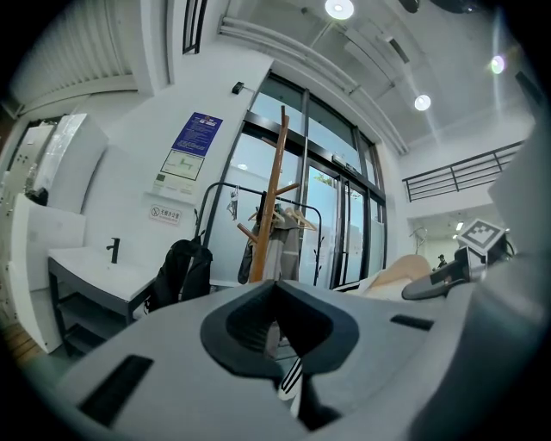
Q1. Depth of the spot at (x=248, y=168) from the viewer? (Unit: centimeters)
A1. Approx. 144.4 centimeters

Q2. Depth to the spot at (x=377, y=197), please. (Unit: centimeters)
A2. Approx. 259.9 centimeters

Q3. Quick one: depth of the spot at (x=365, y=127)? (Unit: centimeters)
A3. Approx. 280.8 centimeters

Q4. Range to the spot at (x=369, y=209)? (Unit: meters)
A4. Approx. 2.269 meters

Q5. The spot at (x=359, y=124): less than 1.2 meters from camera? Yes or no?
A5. No

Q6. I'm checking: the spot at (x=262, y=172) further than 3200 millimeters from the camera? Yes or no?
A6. No

